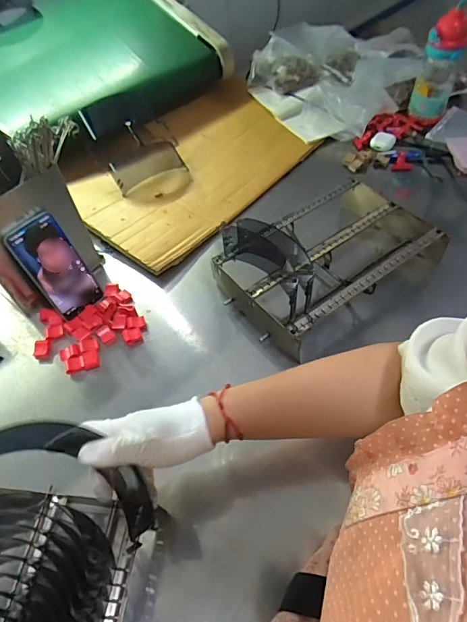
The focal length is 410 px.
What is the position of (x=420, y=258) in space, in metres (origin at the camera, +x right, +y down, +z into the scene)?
(0.303, -0.086, 0.664)

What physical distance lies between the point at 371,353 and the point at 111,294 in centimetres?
42.6

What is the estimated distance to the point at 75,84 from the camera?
80.3cm

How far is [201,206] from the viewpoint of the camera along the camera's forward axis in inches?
30.87

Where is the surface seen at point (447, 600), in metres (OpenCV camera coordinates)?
(0.104, 0.140, 0.198)

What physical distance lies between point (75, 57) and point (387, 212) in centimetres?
66.7

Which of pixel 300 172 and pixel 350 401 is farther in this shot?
pixel 300 172

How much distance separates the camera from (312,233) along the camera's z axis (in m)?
0.791

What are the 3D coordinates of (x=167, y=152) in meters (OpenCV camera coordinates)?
(-0.134, -0.321, 0.830)

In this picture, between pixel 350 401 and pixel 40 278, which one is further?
pixel 40 278

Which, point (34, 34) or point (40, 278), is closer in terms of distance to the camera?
point (40, 278)

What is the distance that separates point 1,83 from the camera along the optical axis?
2.610 feet

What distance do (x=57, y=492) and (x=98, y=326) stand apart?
257 millimetres

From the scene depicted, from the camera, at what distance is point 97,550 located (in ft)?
1.366

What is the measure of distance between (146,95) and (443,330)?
741mm

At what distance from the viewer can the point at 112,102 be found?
777 millimetres

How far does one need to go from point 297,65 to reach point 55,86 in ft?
1.799

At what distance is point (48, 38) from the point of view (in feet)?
2.781

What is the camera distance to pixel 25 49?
2.753ft

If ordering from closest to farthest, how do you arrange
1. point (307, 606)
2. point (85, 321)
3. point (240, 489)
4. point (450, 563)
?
point (450, 563) < point (307, 606) < point (240, 489) < point (85, 321)

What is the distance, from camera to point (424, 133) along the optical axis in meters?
0.912

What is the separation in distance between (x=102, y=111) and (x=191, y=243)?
0.309 metres

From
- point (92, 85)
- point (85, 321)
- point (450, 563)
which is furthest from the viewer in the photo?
point (92, 85)
